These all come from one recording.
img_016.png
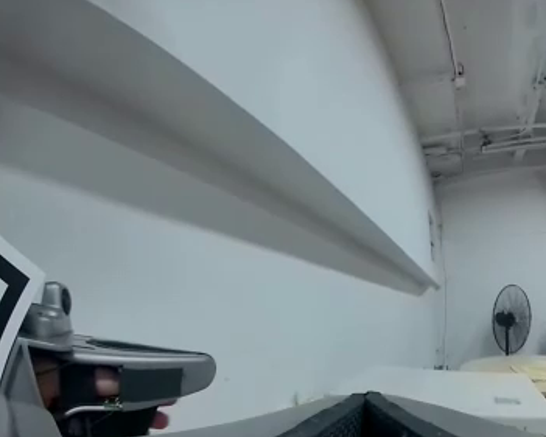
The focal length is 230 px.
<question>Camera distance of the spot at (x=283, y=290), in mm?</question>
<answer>It's roughly 615 millimetres from the lens.</answer>
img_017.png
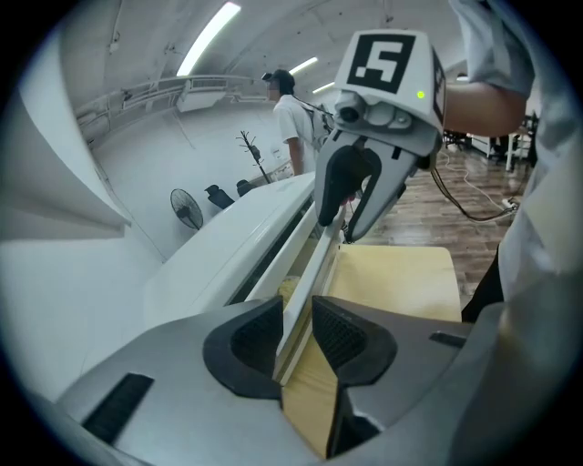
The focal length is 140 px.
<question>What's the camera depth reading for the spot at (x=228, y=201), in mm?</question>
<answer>It's about 2482 millimetres away.</answer>
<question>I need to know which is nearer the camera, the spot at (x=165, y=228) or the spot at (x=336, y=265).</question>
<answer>I'd say the spot at (x=336, y=265).</answer>
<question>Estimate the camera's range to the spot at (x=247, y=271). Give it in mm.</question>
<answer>Maybe 137 millimetres.</answer>
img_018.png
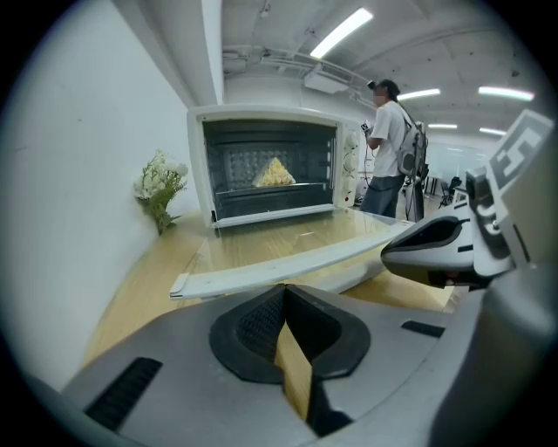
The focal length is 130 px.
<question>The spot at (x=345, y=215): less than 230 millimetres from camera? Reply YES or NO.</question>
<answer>NO</answer>
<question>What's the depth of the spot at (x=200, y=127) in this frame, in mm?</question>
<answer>Maybe 196 millimetres.</answer>
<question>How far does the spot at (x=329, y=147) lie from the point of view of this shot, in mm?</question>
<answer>I'd say 330 millimetres.</answer>
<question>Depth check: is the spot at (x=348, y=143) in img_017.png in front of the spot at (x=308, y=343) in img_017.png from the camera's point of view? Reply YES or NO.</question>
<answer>YES</answer>
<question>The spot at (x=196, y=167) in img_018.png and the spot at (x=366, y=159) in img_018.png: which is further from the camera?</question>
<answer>The spot at (x=366, y=159) in img_018.png is further.</answer>
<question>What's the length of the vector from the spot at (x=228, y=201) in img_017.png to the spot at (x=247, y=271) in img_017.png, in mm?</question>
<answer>roughly 2720 millimetres</answer>
